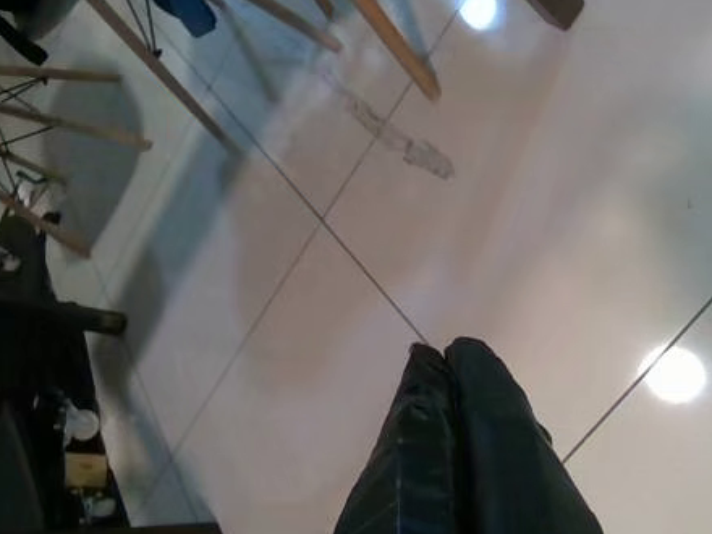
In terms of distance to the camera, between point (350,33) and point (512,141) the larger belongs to point (350,33).
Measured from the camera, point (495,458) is 69 millimetres away.
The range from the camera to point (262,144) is 1195 millimetres.
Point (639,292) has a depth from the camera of 703 millimetres.
